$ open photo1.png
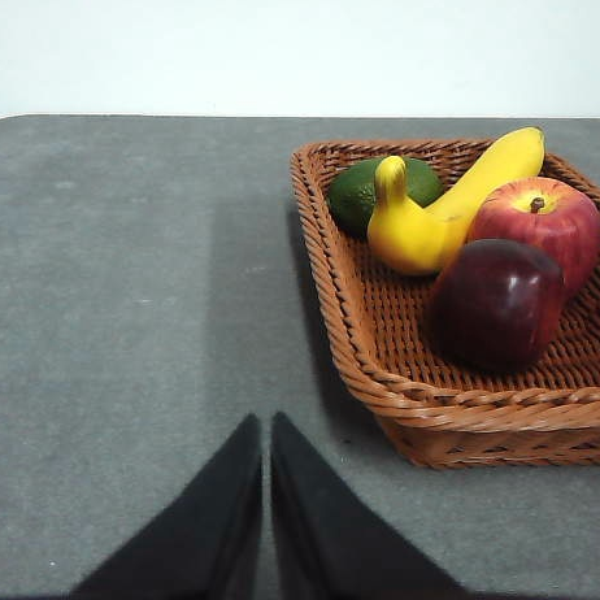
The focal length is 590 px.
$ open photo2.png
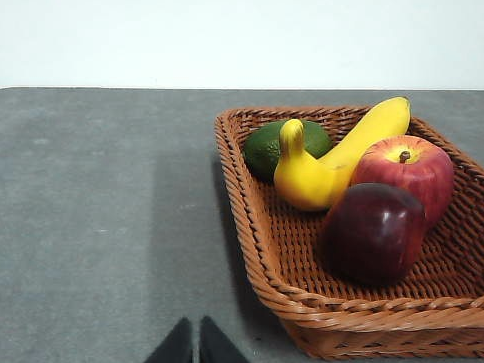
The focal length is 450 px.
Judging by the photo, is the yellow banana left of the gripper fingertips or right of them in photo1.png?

right

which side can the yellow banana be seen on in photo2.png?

right

